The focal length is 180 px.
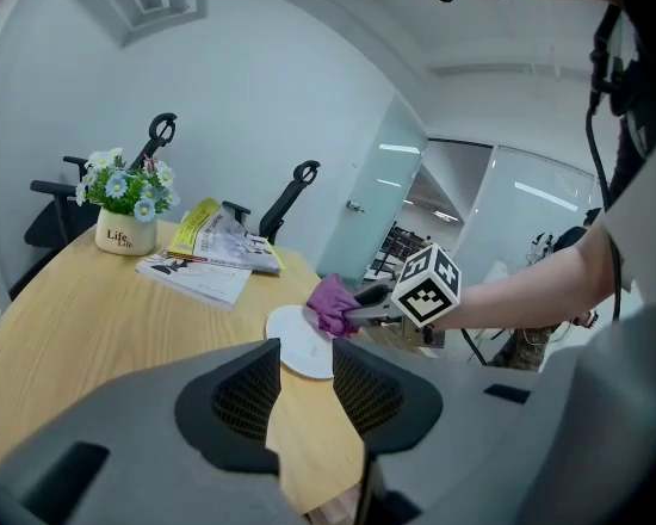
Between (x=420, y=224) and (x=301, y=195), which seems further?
(x=420, y=224)

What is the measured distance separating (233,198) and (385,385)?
5.129 feet

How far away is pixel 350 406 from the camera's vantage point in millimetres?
95

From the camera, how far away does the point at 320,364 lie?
25.9 centimetres

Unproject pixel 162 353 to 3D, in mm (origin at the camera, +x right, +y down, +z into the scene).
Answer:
(-186, 110, 147)

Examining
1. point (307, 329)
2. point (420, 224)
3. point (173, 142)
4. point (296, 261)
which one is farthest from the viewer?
point (420, 224)

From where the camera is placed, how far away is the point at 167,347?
0.16 meters

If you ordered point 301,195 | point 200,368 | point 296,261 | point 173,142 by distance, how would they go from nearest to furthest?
1. point 200,368
2. point 296,261
3. point 173,142
4. point 301,195

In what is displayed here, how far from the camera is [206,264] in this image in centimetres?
31.7

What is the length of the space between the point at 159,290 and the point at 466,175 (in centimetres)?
294.4

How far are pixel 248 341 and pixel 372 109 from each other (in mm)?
2188

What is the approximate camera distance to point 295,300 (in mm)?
388

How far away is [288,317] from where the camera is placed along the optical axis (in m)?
0.31

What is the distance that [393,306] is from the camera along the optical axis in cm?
27.1

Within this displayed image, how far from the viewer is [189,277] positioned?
0.853 ft

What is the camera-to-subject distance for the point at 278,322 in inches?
11.49

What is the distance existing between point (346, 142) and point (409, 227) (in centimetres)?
239.0

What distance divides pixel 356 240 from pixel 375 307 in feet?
6.54

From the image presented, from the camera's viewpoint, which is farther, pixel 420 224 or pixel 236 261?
pixel 420 224

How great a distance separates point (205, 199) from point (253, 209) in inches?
46.90

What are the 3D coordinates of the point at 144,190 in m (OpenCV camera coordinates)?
(-0.292, -0.114, 0.192)

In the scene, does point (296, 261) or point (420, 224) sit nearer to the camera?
point (296, 261)

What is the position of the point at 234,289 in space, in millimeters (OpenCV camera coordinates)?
(-165, 49, 293)
